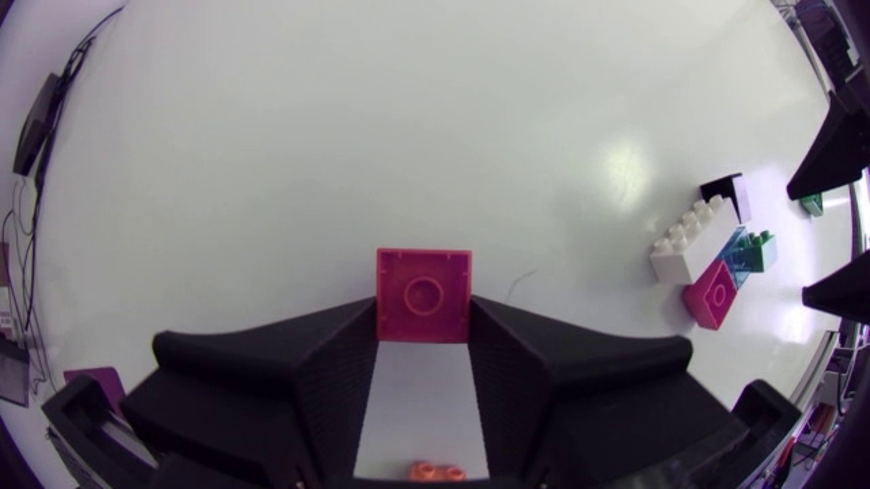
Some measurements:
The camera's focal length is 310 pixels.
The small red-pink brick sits ten centimetres from the camera.
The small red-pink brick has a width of three centimetres.
